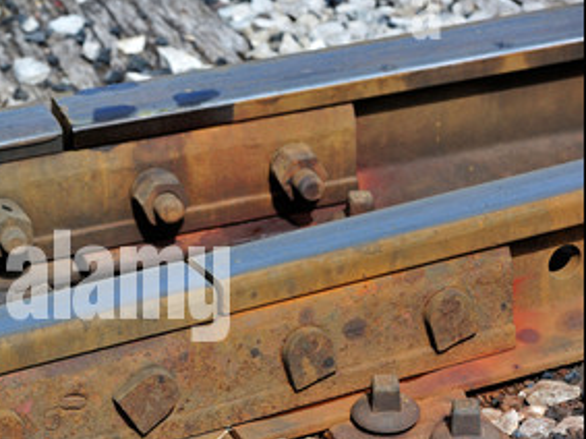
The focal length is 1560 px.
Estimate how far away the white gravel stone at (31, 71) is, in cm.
575.8
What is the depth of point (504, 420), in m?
4.555
